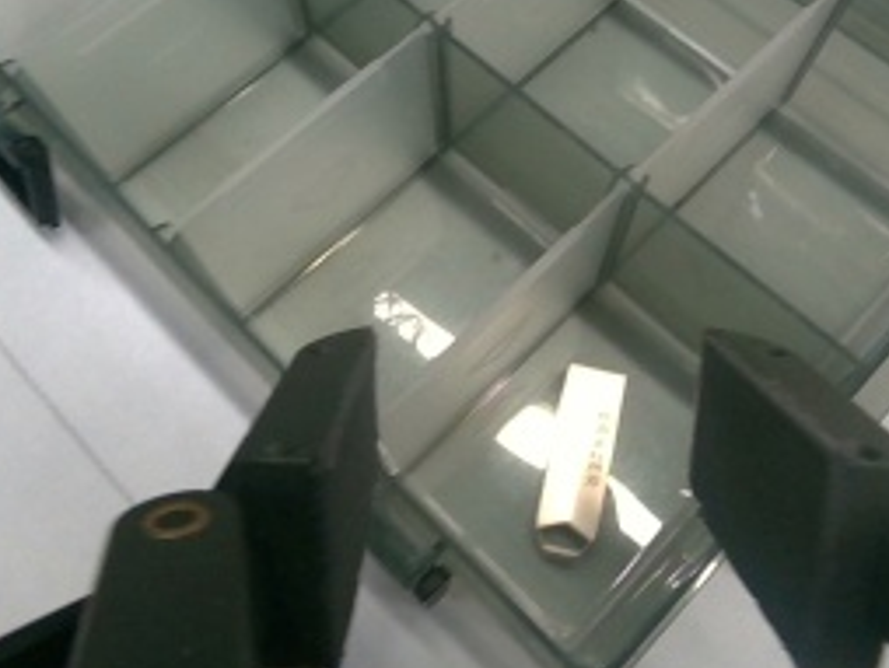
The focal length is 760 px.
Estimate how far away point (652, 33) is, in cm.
18.7
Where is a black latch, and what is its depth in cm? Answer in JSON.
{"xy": [15, 152], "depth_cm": 15.1}
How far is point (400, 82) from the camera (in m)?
0.144
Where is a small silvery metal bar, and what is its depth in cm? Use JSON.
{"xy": [582, 463], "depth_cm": 14.7}
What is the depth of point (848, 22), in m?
0.154
